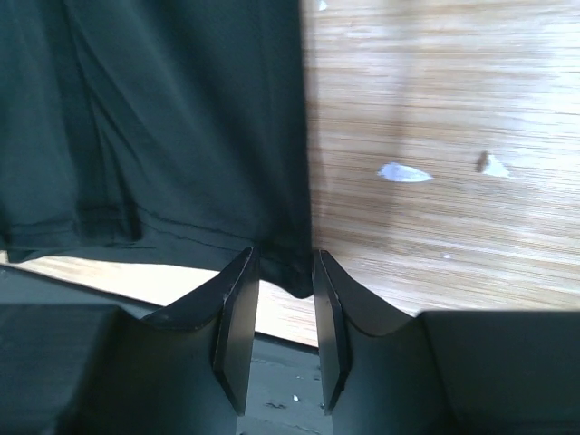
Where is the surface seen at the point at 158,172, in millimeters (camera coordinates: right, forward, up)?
(-61, 162, 20)

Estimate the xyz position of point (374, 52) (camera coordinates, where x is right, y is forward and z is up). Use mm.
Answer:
(27, 112, 52)

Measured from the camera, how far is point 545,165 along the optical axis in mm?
109

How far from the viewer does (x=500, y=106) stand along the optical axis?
0.107m

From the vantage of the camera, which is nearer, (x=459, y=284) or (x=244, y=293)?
(x=244, y=293)

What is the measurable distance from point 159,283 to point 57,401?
0.175m

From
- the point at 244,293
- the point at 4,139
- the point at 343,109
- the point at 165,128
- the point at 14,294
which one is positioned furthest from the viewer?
the point at 14,294

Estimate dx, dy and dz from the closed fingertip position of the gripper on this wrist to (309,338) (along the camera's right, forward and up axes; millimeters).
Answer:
(12, 25, -42)

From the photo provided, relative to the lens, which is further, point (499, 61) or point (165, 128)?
point (165, 128)

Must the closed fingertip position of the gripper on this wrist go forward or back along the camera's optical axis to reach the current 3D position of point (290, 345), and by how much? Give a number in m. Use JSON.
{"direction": "forward", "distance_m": 0.031}

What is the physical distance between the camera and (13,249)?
213 millimetres

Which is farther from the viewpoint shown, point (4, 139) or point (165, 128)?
point (4, 139)

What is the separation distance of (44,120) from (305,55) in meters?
0.134

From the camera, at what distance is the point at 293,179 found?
0.140 m

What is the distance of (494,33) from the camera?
10.0cm

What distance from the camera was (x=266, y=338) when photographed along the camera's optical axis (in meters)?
0.185

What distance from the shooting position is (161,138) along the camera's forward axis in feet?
0.504

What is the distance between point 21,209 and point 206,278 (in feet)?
0.395

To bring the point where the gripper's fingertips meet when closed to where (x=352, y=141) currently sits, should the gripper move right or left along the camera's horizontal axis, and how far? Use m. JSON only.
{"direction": "right", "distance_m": 0.025}

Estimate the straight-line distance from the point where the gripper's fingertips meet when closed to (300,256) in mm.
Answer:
7

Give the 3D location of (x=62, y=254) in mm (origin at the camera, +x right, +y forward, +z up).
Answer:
(-137, 210, -22)

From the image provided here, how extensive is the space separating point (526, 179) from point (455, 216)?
0.080 ft

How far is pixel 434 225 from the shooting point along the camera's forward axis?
129 millimetres

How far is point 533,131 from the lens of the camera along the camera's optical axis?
10.7 centimetres

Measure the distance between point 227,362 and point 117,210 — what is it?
13.1cm

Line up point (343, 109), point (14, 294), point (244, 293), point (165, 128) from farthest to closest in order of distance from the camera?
point (14, 294), point (165, 128), point (343, 109), point (244, 293)

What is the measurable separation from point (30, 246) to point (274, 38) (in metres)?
0.190
